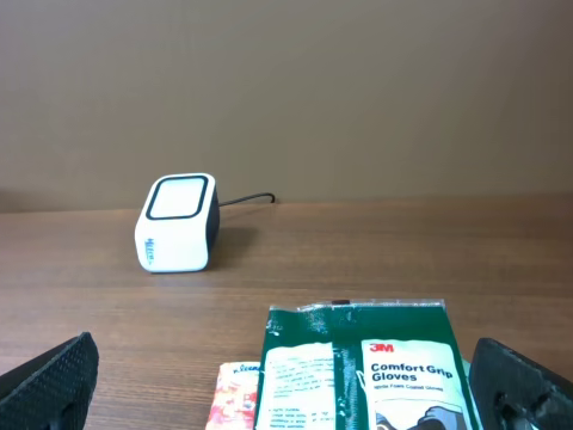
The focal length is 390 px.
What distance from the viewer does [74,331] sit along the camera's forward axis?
1.290ft

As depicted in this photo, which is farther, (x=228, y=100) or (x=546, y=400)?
(x=228, y=100)

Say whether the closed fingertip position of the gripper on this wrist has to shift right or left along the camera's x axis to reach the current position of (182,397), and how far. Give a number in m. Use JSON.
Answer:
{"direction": "left", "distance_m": 0.083}

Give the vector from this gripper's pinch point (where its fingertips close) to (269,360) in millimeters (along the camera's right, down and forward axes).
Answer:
(-12, 70, 183)

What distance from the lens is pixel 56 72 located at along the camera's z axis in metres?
0.592

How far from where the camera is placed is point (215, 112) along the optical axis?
0.592 m

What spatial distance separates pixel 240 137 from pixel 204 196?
0.496 feet

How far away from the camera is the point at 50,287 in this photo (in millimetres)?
472

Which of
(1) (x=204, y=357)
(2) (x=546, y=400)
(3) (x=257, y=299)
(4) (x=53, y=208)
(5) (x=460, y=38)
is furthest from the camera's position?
(4) (x=53, y=208)

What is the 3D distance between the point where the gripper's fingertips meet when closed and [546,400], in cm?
5.4

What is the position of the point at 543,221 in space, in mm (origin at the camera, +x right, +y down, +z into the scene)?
(336, 8, 504)

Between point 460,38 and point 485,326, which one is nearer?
point 485,326

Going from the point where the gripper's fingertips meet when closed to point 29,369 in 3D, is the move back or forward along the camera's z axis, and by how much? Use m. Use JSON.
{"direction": "back", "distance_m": 0.022}

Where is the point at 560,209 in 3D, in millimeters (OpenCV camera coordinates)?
(377, -8, 530)

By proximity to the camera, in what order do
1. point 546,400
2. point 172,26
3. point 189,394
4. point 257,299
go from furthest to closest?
point 172,26
point 257,299
point 189,394
point 546,400

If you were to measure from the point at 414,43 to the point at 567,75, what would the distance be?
207mm

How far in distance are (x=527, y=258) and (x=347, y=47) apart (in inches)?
13.71

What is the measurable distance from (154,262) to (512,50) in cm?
53.6

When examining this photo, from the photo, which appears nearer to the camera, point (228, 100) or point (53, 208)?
point (228, 100)

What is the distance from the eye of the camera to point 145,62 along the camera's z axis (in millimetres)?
570

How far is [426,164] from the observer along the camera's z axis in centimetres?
58.8

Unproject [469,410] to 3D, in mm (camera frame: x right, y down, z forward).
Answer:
(105, 112, 220)

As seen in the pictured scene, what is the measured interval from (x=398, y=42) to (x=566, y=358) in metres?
0.412

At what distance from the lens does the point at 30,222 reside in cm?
66.3

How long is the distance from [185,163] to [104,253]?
0.192 m

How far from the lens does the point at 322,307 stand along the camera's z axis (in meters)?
0.307

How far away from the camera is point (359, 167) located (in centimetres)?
60.3
